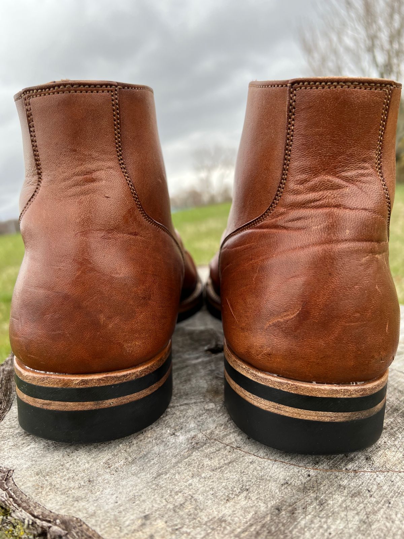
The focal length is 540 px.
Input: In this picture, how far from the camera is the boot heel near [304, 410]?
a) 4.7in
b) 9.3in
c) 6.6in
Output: b
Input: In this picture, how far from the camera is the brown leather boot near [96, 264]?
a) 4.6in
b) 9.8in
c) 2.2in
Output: b
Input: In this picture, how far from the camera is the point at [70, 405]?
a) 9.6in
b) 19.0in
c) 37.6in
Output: a
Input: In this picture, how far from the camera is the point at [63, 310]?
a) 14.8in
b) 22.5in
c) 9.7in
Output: c
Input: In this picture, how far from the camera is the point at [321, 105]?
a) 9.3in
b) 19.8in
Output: a
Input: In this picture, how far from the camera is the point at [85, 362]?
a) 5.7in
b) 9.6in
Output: b
